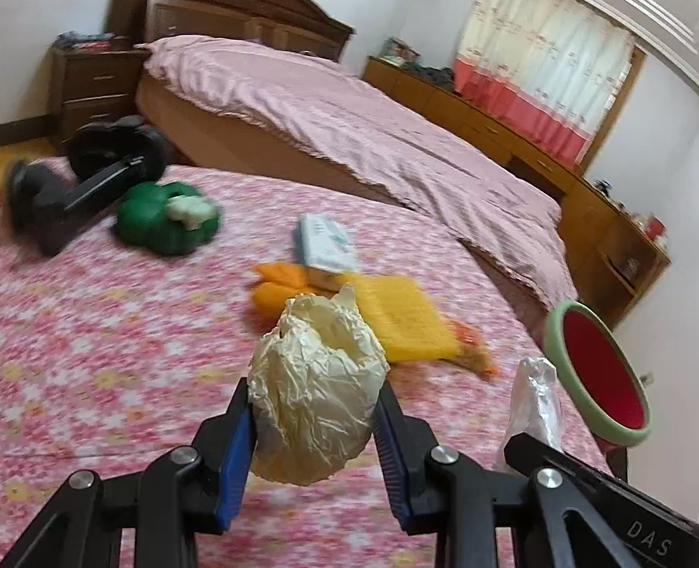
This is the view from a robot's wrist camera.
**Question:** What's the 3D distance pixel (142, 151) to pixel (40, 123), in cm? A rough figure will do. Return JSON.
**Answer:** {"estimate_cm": 175}

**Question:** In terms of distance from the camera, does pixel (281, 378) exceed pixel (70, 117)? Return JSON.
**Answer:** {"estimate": false}

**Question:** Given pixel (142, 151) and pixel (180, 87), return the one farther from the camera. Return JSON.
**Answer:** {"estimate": "pixel (180, 87)"}

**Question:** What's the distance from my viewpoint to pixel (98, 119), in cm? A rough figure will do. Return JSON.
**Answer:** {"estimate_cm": 121}

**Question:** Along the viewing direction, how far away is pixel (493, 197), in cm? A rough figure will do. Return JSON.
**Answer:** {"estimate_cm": 116}

